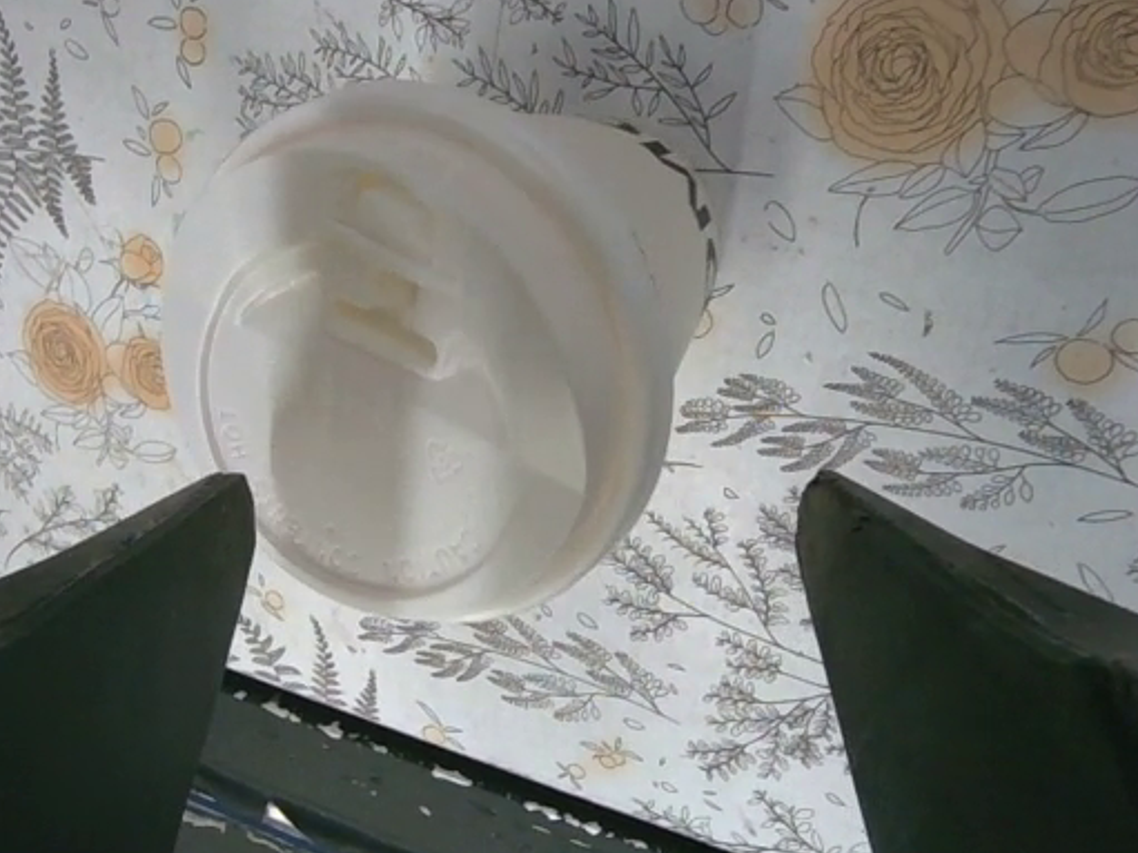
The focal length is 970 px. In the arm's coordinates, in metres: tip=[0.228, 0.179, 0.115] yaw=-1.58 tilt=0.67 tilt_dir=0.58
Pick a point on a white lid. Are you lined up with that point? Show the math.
White lid: pixel (395, 335)
Going straight down, the gripper lands at: (520, 481)
Error right in the image ≈ -0.017 m
Error up in the image ≈ 0.024 m
Image right, in the arm's axes = (cos(yaw), sin(yaw)) = (cos(-1.58), sin(-1.58)) = (-0.009, -1.000)
Image up, in the arm's axes = (-sin(yaw), cos(yaw)) = (1.000, -0.009)
Move = error right × image right + error up × image up = -0.017 × (-0.009, -1.000) + 0.024 × (1.000, -0.009) = (0.024, 0.017) m
New position = tip + move = (0.228, 0.179) + (0.024, 0.017) = (0.252, 0.196) m
Distance to move = √(0.024² + 0.017²) = 0.029 m
Lined up (within 0.02 m)? 0.029 ≥ 0.02, so no
